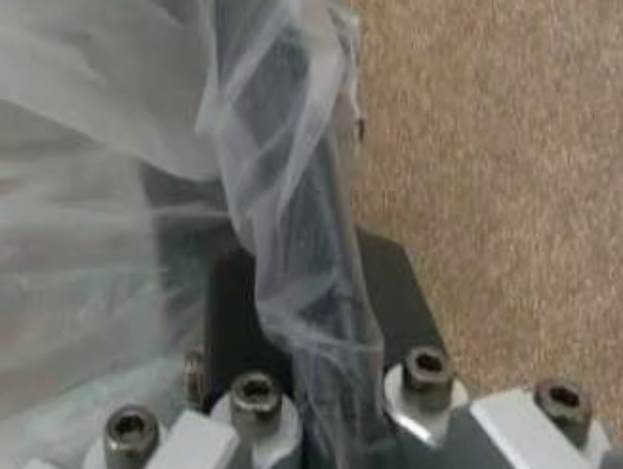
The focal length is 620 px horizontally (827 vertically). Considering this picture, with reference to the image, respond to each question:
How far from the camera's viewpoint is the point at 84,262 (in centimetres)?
13.8

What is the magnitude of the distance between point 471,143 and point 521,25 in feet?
0.214

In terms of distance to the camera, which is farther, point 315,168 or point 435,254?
point 435,254

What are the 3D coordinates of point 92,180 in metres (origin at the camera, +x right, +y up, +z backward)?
(-0.050, 0.009, -0.136)

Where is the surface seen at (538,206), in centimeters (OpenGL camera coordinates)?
(12.9, 1.2, -38.0)

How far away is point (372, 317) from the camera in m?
0.098

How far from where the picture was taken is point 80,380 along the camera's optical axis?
14.0cm

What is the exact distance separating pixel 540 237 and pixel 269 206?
1.002 ft

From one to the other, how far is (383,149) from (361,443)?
31.9 centimetres

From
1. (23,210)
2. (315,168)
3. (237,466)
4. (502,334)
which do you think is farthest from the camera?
(502,334)

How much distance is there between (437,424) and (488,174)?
12.31 inches

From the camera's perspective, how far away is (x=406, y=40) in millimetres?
415

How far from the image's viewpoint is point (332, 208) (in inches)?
3.95

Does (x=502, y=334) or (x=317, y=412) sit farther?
(x=502, y=334)

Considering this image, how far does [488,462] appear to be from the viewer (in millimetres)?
80

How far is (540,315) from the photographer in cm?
36.7

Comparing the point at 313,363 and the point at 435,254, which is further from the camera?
the point at 435,254

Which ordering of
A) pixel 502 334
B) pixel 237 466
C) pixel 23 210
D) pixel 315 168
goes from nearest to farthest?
1. pixel 237 466
2. pixel 315 168
3. pixel 23 210
4. pixel 502 334

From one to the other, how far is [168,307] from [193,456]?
0.232ft

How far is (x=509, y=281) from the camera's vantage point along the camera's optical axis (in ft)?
1.226

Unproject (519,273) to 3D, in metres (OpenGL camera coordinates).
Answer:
(0.116, -0.017, -0.373)

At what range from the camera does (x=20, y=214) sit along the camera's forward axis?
0.131m
